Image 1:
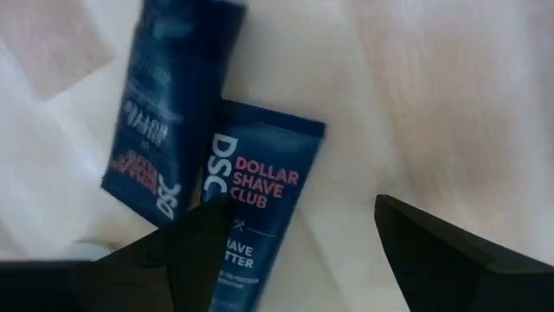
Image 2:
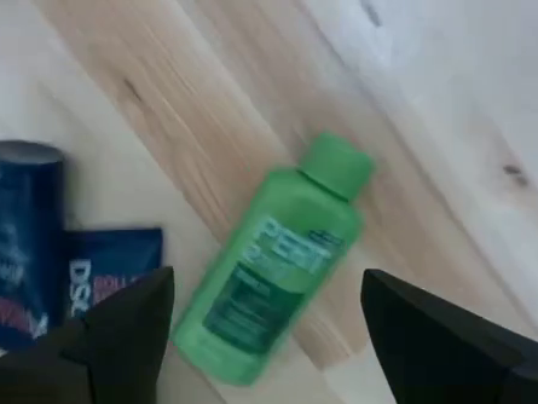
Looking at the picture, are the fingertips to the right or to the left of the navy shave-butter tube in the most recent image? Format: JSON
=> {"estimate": "right"}
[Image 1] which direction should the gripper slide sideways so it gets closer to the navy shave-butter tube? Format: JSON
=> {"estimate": "left"}
